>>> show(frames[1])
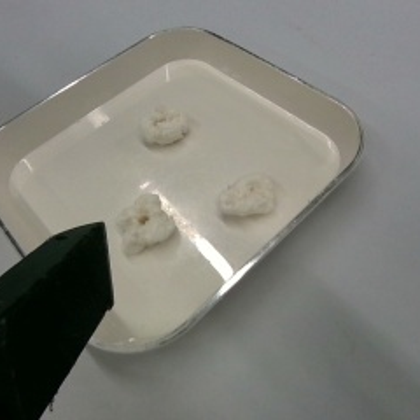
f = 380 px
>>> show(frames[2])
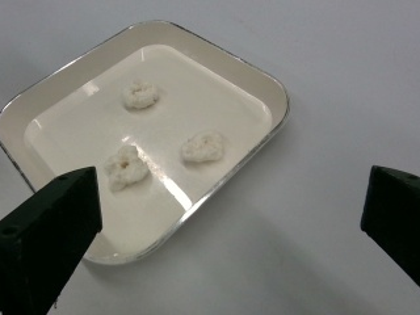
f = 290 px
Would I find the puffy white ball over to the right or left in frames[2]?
left
